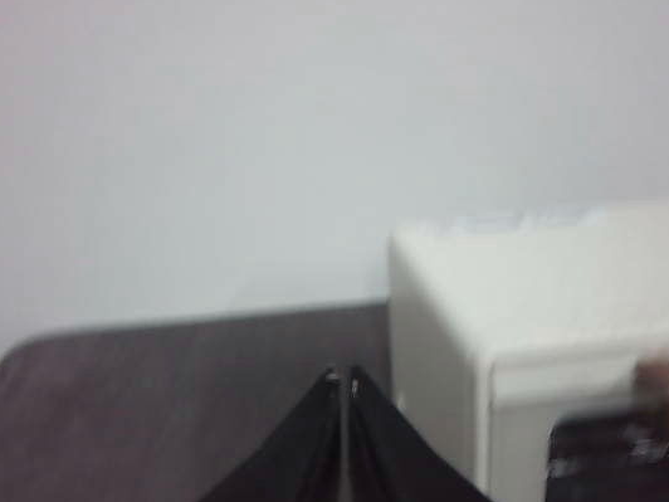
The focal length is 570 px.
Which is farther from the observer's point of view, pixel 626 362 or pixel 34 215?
pixel 34 215

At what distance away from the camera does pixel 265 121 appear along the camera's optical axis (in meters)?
0.694

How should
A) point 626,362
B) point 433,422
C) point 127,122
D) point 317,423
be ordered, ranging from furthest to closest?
1. point 127,122
2. point 433,422
3. point 626,362
4. point 317,423

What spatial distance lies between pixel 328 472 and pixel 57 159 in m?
0.695

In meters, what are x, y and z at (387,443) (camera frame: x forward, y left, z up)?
(0.086, -0.008, -0.029)

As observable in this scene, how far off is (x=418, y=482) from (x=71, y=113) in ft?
2.296

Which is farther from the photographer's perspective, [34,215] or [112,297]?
[112,297]

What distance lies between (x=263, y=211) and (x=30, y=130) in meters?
0.283

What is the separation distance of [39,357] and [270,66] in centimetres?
45.0

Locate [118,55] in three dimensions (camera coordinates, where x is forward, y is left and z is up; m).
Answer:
(0.655, 0.244, 0.221)

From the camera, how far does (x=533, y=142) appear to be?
2.408 ft

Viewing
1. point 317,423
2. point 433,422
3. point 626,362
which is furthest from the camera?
point 433,422

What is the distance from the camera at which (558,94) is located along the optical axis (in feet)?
2.349

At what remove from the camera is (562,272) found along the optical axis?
356 millimetres

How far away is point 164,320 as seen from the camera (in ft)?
2.528

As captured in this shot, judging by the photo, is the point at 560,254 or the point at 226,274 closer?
the point at 560,254

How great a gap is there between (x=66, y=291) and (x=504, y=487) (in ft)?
2.036

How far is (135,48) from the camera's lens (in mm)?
654

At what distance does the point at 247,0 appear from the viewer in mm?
648

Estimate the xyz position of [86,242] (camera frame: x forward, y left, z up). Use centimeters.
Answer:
(72.3, 31.0, 1.1)

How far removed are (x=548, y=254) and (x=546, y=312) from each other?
0.088m

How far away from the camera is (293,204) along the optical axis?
73.2 centimetres

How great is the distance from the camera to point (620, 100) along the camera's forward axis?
0.725m
